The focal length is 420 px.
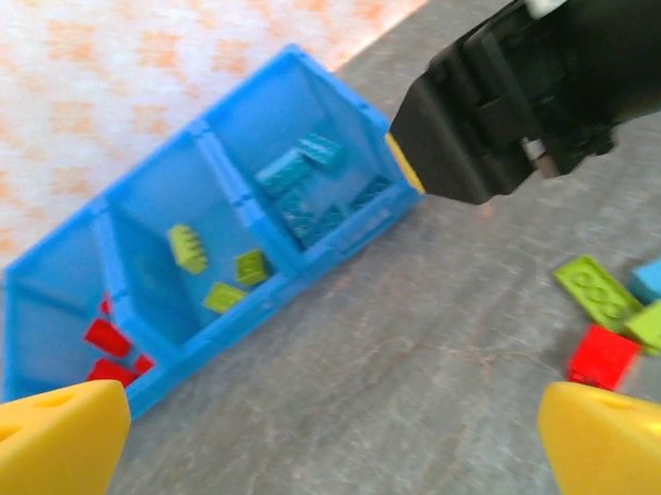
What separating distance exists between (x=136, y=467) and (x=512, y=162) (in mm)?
469

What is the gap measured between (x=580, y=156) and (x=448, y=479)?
0.901 feet

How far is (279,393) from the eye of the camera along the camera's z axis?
16.18 inches

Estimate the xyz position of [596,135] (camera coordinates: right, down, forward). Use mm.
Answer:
(98, -42, 153)

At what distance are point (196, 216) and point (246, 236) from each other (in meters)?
0.099

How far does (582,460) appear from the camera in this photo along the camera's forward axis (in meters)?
0.080

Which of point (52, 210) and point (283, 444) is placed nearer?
point (283, 444)

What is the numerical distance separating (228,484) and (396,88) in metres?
0.503

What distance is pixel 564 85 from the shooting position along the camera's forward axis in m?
0.148

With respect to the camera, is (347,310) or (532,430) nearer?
(532,430)

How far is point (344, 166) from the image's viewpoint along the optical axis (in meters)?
0.519

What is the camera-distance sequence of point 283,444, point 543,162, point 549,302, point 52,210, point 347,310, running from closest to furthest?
point 543,162, point 549,302, point 283,444, point 347,310, point 52,210

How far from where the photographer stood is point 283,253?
39.5cm

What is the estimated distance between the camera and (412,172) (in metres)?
0.202

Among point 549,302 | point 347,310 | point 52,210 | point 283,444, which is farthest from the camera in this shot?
point 52,210

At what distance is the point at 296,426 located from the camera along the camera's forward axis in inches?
15.29

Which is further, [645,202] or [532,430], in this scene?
[645,202]

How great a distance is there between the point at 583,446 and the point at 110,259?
0.453 meters

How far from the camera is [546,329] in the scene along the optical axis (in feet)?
1.135

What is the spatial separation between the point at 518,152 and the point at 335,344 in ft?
0.939

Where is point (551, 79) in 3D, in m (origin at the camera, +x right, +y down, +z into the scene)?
(0.079, -0.060, 0.147)

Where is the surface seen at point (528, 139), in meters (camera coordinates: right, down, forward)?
(0.071, -0.039, 0.148)

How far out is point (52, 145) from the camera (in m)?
0.541
